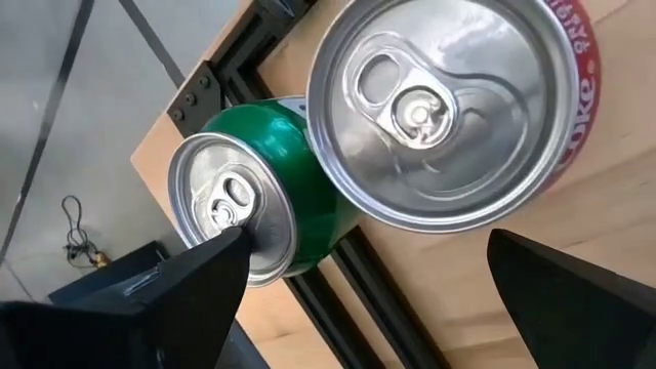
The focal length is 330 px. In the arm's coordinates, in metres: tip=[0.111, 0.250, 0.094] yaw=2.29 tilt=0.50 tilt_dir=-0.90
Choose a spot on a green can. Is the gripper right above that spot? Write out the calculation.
Green can: at (256, 200)
Spot straight below the gripper: (434, 167)
Offset right in the picture ≈ -0.030 m
Offset up in the picture ≈ 0.016 m, after correcting for the viewing angle (in raw pixels, the point is below the landing spot)
Picture right, in the arm's axes = (cos(yaw), sin(yaw)) = (cos(2.29), sin(2.29)) = (-0.659, 0.752)
Picture up, in the arm's axes = (-sin(yaw), cos(yaw)) = (-0.752, -0.659)
Move = offset right × picture right + offset up × picture up = -0.030 × (-0.659, 0.752) + 0.016 × (-0.752, -0.659) = (0.008, -0.033) m
New position = tip + move = (0.111, 0.250) + (0.008, -0.033) = (0.119, 0.217) m
Length of the move = √(0.008² + (-0.033)²) = 0.034 m
Lined up (within 0.02 m)? 0.034 ≥ 0.02, so no
